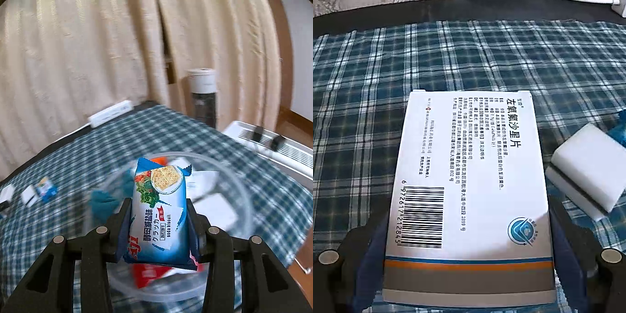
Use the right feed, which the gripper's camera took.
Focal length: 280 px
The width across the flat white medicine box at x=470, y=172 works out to 6 cm.
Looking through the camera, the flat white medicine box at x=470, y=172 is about 11 cm away.
